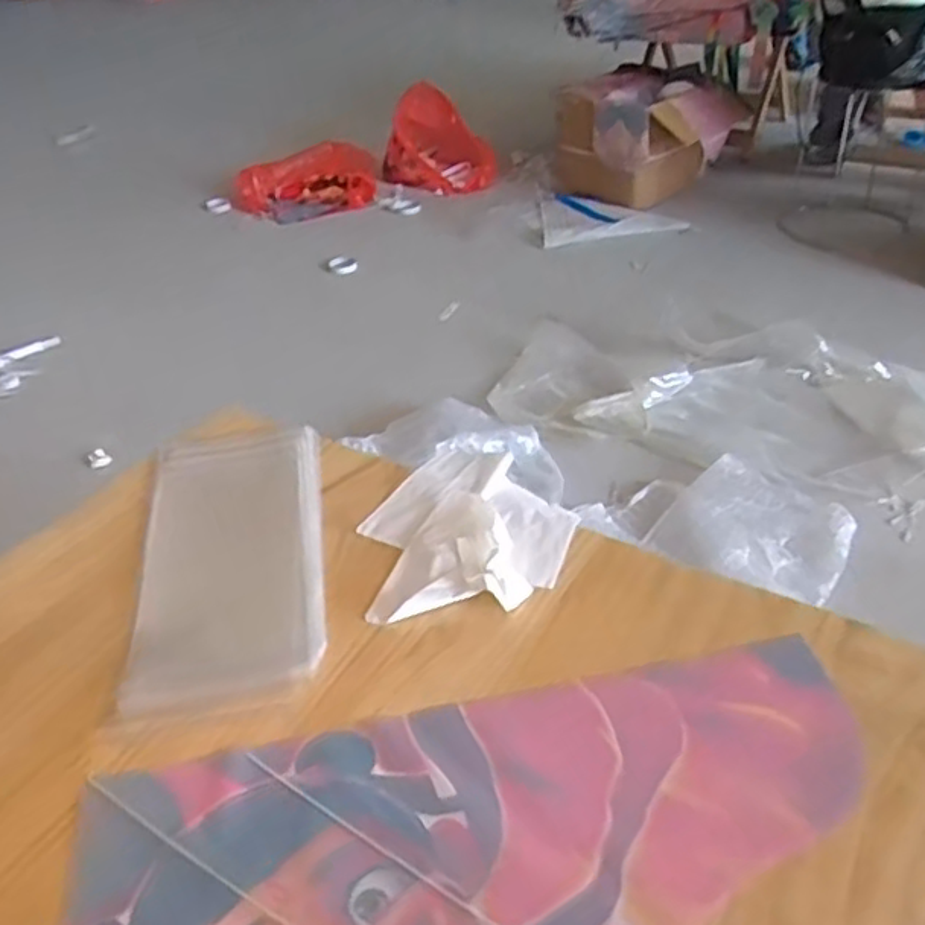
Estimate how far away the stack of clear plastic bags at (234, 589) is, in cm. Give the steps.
Endpoints: (222, 437), (222, 704)
Actual size ≈ 23.6 cm
Size in the image = 704 - 437 = 267 px
Focal length ≈ 870 px
Distance from the camera = focal length · actual size / size in the image = 870 · 23.6 / 267 = 76.9 cm
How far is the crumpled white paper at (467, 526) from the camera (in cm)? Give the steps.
Endpoints: (357, 529), (576, 528)
Actual size ≈ 19.9 cm
Size in the image = √((576 - 357)² + (529 - 528)²) = 219 px
Distance from the camera = focal length · actual size / size in the image = 870 · 19.9 / 219 = 79.1 cm
